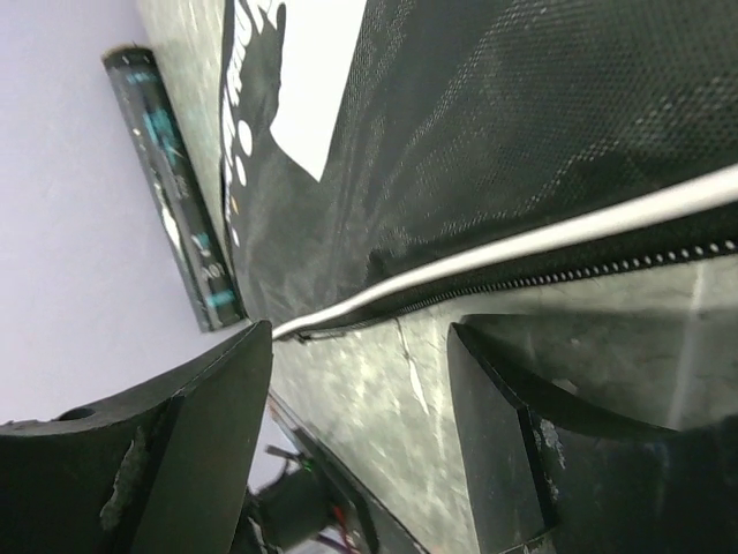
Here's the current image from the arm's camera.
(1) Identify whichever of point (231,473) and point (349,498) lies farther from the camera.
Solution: Point (349,498) lies farther out.
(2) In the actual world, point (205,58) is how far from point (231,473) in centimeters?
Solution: Close to 33cm.
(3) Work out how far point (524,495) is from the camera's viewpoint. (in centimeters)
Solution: About 7cm.
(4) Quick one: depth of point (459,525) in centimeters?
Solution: 20cm.
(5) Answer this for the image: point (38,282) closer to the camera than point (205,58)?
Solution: No.
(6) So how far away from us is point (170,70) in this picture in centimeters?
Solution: I'd say 52cm.
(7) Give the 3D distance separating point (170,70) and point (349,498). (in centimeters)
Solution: approx 50cm
